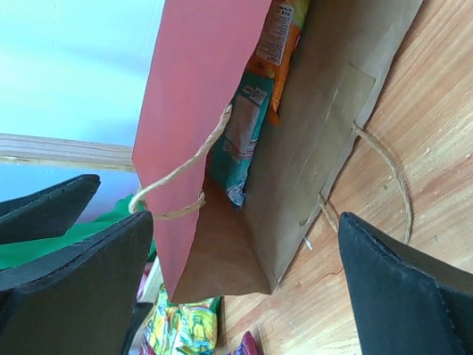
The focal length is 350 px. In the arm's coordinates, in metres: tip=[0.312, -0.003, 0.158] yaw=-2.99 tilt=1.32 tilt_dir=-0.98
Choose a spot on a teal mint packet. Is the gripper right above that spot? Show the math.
Teal mint packet: at (232, 151)
Going straight down, the gripper lands at: (445, 229)
Offset right in the picture ≈ -0.249 m
Offset up in the picture ≈ 0.108 m
Picture right, in the arm's axes = (cos(yaw), sin(yaw)) = (cos(-2.99), sin(-2.99)) = (-0.989, -0.151)
Picture up, in the arm's axes = (-sin(yaw), cos(yaw)) = (0.151, -0.989)
Move = offset right * picture right + offset up * picture up = -0.249 * (-0.989, -0.151) + 0.108 * (0.151, -0.989) = (0.263, -0.069) m
Goal = tip + move = (0.312, -0.003) + (0.263, -0.069) = (0.575, -0.072) m
Distance to move = sqrt(0.263^2 + (-0.069)^2) = 0.272 m
Lined up (within 0.02 m)? 0.272 >= 0.02, so no
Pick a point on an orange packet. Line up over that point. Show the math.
Orange packet: at (270, 59)
Going straight down, the gripper lands at: (445, 229)
Offset right in the picture ≈ -0.162 m
Offset up in the picture ≈ 0.193 m
Picture right, in the arm's axes = (cos(yaw), sin(yaw)) = (cos(-2.99), sin(-2.99)) = (-0.989, -0.151)
Picture up, in the arm's axes = (-sin(yaw), cos(yaw)) = (0.151, -0.989)
Move = offset right * picture right + offset up * picture up = -0.162 * (-0.989, -0.151) + 0.193 * (0.151, -0.989) = (0.189, -0.166) m
Goal = tip + move = (0.312, -0.003) + (0.189, -0.166) = (0.501, -0.169) m
Distance to move = sqrt(0.189^2 + (-0.166)^2) = 0.252 m
Lined up already (within 0.02 m)? 0.252 >= 0.02, so no
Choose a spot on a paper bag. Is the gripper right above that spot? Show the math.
Paper bag: at (222, 249)
Going straight down, the gripper lands at: (445, 229)
Offset right in the picture ≈ -0.234 m
Offset up in the picture ≈ -0.014 m
Picture right, in the arm's axes = (cos(yaw), sin(yaw)) = (cos(-2.99), sin(-2.99)) = (-0.989, -0.151)
Picture up, in the arm's axes = (-sin(yaw), cos(yaw)) = (0.151, -0.989)
Move = offset right * picture right + offset up * picture up = -0.234 * (-0.989, -0.151) + (-0.014) * (0.151, -0.989) = (0.229, 0.049) m
Goal = tip + move = (0.312, -0.003) + (0.229, 0.049) = (0.541, 0.046) m
Distance to move = sqrt(0.229^2 + 0.049^2) = 0.234 m
Lined up (within 0.02 m)? 0.234 >= 0.02, so no
